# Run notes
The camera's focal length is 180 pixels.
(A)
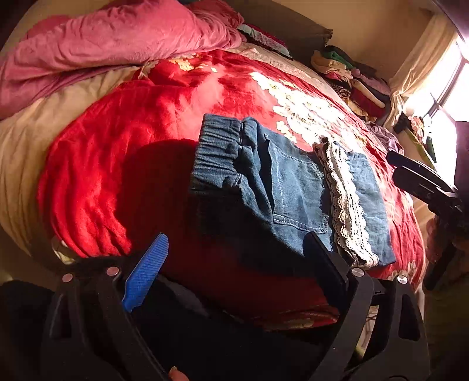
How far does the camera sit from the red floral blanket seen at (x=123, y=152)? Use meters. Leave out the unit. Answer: 0.164
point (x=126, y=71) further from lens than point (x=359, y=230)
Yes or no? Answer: Yes.
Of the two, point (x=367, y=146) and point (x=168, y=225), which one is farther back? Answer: point (x=367, y=146)
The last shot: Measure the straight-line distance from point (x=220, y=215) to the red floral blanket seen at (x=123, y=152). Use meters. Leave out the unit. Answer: 0.123
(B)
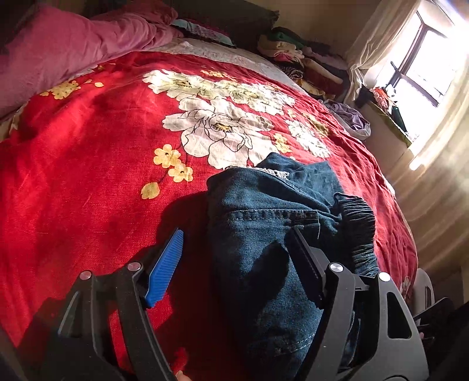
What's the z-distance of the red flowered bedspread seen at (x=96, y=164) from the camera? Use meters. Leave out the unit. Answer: 0.131
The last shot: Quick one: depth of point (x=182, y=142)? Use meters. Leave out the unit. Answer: 0.187
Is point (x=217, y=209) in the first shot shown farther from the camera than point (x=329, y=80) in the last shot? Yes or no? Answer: No.
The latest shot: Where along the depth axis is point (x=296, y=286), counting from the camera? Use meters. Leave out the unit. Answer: 0.097
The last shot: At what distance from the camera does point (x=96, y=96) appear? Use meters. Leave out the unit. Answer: 0.184
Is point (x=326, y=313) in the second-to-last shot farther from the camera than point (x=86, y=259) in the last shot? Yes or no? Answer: Yes.
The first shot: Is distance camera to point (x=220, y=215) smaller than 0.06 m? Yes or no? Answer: No.
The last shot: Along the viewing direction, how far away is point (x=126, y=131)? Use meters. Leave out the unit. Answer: 0.164
